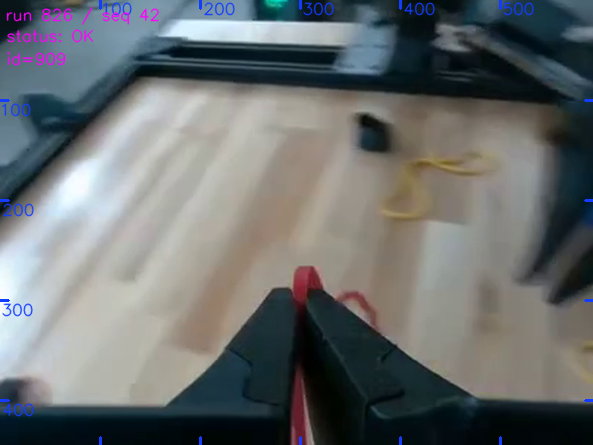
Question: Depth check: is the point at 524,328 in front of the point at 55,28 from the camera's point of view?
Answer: Yes.

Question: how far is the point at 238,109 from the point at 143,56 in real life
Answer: 19.9 centimetres.

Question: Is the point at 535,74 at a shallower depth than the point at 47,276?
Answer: No.

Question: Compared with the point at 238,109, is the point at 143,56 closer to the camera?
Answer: No.

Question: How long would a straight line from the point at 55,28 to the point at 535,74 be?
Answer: 351.4 centimetres.

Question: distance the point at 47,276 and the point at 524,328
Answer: 38.4 centimetres.

